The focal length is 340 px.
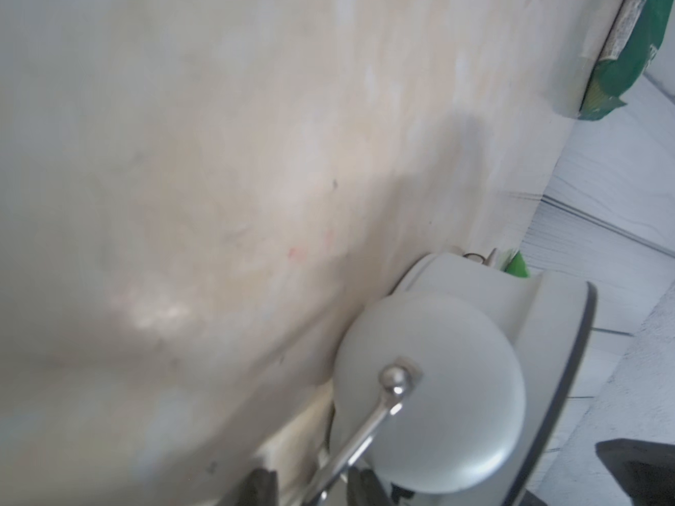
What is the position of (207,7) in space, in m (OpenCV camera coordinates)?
(-0.014, -0.024, 0.036)

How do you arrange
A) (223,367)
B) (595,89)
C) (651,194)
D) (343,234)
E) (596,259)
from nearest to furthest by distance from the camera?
1. (223,367)
2. (343,234)
3. (595,89)
4. (651,194)
5. (596,259)

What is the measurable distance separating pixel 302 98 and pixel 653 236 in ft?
2.399

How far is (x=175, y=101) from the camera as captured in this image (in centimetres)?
3.6

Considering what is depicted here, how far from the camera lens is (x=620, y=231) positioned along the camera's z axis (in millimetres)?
598

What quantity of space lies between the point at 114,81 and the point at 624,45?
56.1 cm

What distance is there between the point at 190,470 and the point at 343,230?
0.055 metres

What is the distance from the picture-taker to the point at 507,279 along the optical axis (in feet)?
0.396

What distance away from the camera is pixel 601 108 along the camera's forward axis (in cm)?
48.7

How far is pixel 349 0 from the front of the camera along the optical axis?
5.4 centimetres

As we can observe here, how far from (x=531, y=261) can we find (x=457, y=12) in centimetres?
64.9

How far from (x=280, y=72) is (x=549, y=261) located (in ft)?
2.307

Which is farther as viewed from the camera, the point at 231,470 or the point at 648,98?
the point at 648,98

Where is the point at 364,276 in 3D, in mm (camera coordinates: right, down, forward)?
(7, 7, 98)

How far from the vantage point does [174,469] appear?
55 mm

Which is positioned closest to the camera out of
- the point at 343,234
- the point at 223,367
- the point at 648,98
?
the point at 223,367

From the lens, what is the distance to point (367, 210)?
0.275 feet

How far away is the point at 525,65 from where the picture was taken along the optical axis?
0.164 metres

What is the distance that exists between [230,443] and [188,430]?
16mm

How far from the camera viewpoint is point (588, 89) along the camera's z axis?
0.475m

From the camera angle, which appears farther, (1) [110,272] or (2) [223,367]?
(2) [223,367]

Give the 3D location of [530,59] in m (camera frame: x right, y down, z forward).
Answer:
(0.084, -0.079, 0.170)
